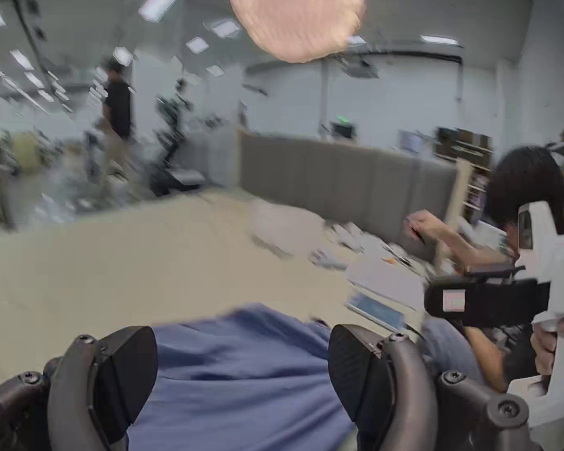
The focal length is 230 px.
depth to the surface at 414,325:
0.47m
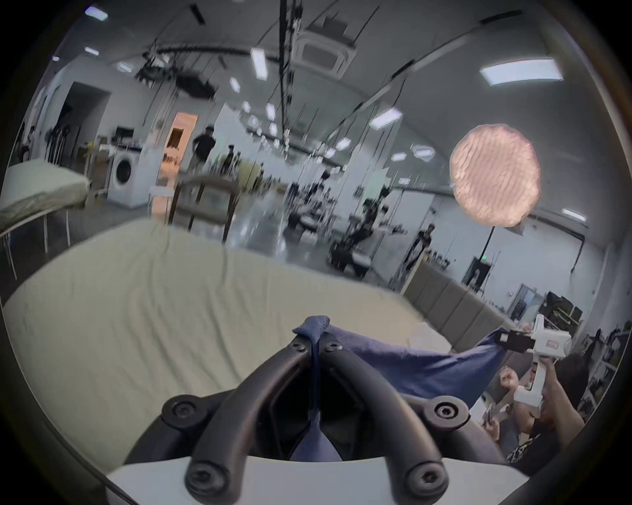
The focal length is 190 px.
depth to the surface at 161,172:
4.66m
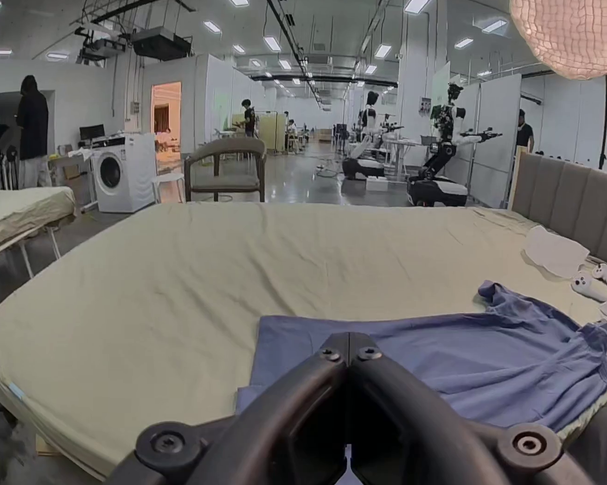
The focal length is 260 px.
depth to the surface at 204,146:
1.99m
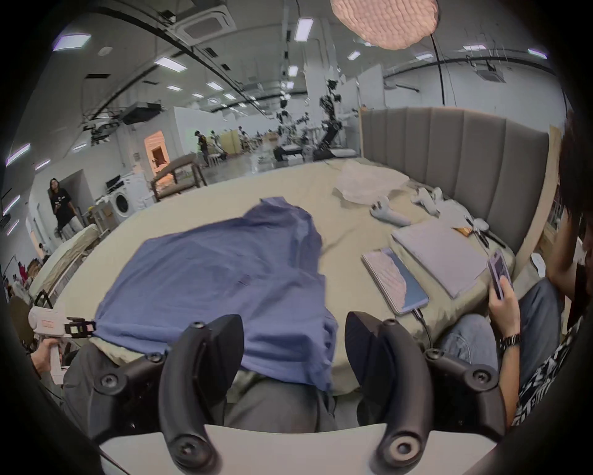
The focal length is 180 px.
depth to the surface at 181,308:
0.28m
